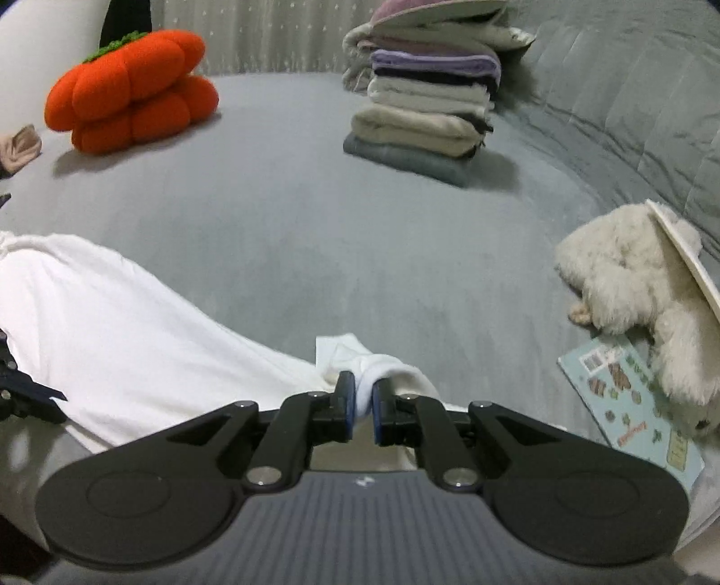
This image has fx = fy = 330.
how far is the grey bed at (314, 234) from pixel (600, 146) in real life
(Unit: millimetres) 644
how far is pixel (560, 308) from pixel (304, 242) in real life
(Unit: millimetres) 251
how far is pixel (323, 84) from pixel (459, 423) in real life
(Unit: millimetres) 1246
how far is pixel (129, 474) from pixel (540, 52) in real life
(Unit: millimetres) 1214
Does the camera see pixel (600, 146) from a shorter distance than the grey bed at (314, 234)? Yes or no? no
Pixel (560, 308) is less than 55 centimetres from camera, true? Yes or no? yes
